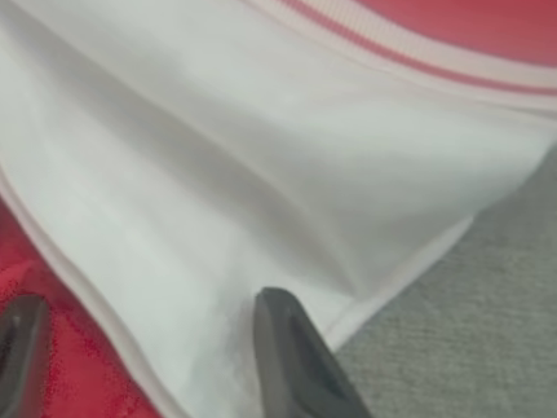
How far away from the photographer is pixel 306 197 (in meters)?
0.102

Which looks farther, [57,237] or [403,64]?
[403,64]

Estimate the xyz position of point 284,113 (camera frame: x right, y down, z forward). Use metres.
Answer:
(0.000, -0.014, 0.097)

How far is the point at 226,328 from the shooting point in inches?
4.01

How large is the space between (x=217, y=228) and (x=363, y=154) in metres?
0.026

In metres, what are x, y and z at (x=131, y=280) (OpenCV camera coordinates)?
(-0.023, 0.011, 0.096)

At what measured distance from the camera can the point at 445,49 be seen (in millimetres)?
125

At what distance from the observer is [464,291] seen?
0.125m

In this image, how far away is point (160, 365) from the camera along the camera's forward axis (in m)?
0.092

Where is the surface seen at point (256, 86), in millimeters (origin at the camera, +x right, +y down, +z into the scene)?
(-4, -18, 100)

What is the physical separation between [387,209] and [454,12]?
1.93 inches

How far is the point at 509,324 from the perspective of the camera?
124mm

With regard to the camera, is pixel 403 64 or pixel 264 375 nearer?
pixel 264 375

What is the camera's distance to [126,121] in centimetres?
10.6

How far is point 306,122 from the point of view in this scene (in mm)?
97

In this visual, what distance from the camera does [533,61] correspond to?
5.08 inches

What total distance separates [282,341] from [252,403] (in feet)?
0.045

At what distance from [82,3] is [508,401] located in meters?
0.095

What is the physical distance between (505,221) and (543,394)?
36 millimetres

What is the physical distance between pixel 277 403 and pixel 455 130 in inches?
1.91
